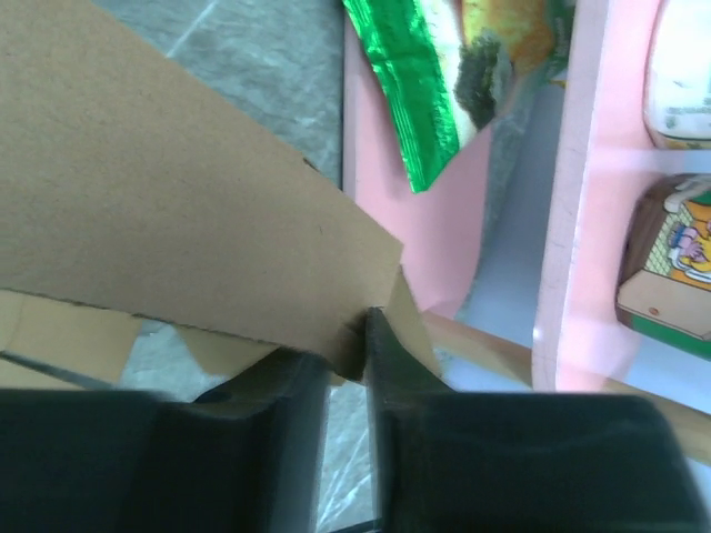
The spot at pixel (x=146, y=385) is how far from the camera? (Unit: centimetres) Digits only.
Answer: 28.0
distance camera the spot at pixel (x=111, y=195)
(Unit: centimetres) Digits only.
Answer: 8.0
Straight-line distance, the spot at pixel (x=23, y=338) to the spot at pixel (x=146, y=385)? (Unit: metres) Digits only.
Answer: 0.082
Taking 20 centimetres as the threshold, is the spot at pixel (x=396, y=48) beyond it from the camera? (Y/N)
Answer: Y
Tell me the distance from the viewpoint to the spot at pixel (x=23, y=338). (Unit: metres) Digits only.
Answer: 0.216
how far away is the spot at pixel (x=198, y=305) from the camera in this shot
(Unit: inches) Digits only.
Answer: 3.6
